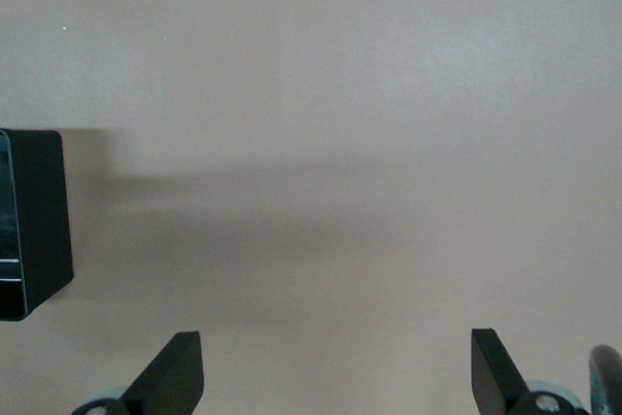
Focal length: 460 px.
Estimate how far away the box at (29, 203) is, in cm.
57.4
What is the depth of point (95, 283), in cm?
66.9
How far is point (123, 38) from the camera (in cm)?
61.2
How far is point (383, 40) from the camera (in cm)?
59.9
